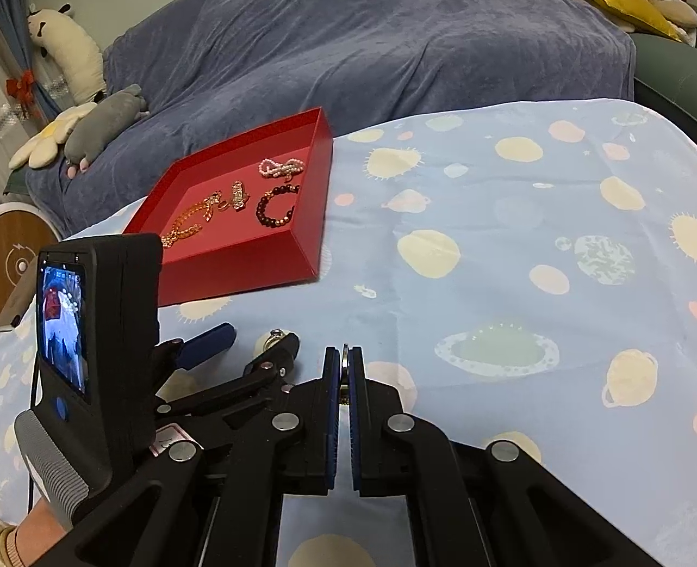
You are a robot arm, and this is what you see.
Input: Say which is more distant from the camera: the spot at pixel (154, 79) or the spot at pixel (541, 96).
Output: spot at pixel (154, 79)
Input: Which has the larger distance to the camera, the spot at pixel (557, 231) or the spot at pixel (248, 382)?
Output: spot at pixel (557, 231)
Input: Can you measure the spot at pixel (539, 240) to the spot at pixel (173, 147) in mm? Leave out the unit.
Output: 981
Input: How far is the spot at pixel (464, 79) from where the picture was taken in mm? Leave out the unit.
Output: 683
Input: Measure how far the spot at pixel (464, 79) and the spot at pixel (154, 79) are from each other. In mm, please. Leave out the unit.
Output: 1332
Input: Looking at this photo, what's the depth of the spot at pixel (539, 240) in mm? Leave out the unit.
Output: 221
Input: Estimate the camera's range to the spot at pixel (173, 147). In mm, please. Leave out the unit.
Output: 841
